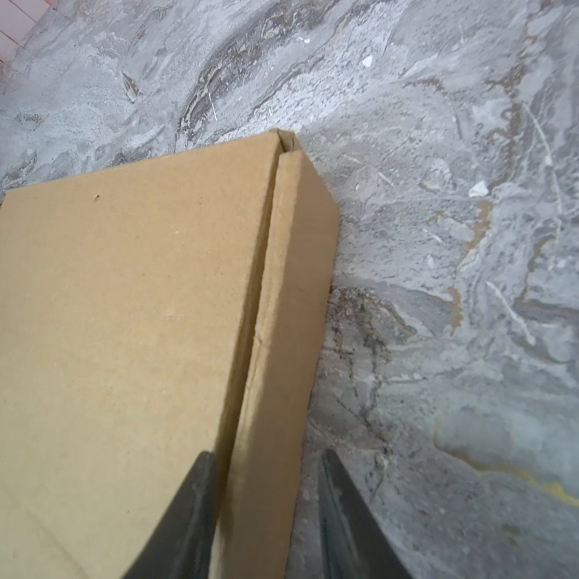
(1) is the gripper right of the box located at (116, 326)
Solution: yep
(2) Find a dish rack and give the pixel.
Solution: not in view
